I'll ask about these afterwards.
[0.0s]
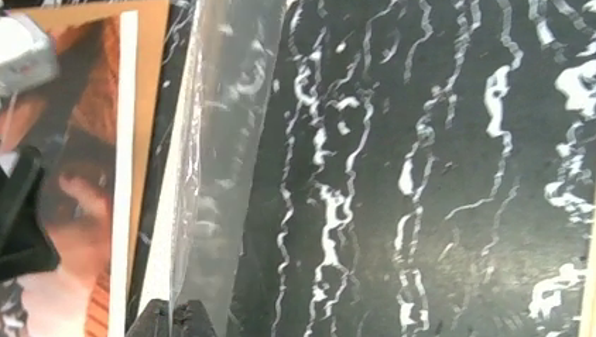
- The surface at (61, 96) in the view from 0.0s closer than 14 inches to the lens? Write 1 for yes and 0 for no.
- 0
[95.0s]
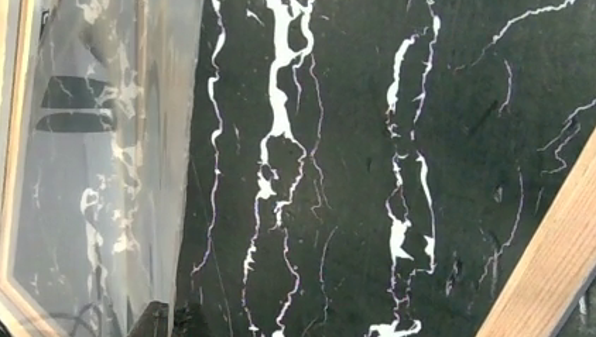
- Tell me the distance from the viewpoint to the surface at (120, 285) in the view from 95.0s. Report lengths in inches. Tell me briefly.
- 13.4 inches from the camera.
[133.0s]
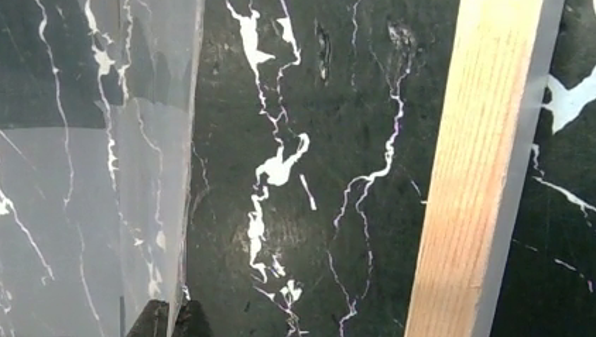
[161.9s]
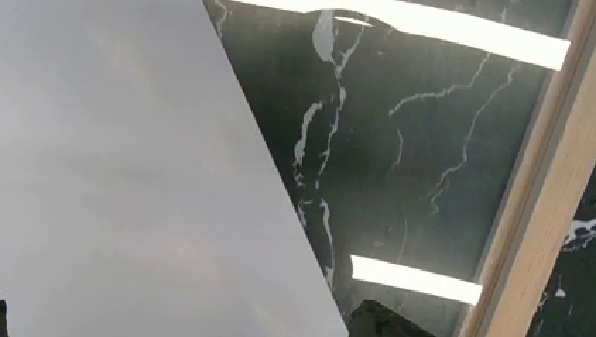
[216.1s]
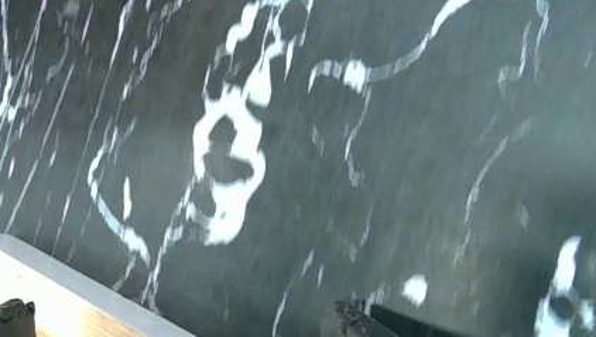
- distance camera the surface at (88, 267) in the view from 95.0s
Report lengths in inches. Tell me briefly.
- Depth: 14.1 inches.
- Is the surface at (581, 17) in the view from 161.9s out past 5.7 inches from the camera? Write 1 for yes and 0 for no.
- 1
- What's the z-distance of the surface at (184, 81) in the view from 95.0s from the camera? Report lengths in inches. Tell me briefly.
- It's about 11.5 inches away.
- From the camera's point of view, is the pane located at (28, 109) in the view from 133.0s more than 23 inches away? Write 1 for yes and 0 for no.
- 0
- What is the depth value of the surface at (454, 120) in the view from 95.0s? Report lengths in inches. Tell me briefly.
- The depth is 8.7 inches.
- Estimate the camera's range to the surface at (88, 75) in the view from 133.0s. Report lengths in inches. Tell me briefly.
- 8.9 inches, roughly.
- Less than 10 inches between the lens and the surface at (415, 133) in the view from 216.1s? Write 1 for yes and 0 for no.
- 1
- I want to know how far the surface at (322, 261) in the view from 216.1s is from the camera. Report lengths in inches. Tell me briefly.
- Roughly 6.4 inches from the viewpoint.
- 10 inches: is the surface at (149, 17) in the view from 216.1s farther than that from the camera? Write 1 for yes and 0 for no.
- 0
